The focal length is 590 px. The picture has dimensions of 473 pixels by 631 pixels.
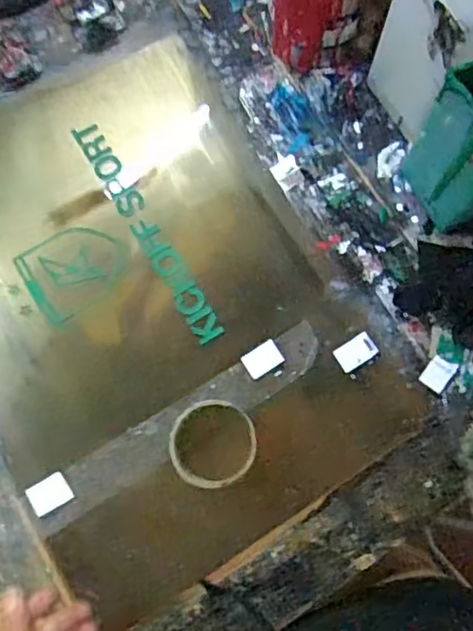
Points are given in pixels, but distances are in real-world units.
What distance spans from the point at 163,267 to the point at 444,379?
330mm

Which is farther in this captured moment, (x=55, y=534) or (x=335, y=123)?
(x=335, y=123)

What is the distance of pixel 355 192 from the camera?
0.67 m

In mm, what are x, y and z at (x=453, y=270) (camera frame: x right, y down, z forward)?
(241, -49, 637)

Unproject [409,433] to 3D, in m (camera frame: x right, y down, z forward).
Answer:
(0.184, 0.125, 0.622)

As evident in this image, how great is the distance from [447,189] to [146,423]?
39.1 centimetres

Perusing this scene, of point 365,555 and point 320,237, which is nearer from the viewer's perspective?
point 365,555

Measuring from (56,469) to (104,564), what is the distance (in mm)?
107

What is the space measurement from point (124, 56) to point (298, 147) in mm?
245

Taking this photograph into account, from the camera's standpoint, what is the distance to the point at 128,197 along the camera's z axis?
685 millimetres

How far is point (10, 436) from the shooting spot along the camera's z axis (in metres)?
0.64

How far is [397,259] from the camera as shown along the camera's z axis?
2.130 ft

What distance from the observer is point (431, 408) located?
0.62 metres

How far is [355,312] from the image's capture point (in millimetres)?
648

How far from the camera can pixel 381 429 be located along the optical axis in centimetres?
62.7

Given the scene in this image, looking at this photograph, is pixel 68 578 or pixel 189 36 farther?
pixel 189 36

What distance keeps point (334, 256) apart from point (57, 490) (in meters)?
0.38

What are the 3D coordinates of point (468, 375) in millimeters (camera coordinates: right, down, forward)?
(251, 64, 624)

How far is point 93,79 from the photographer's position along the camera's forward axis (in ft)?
2.35

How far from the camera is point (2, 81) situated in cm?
71.4

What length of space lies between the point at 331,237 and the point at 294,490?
0.28 meters
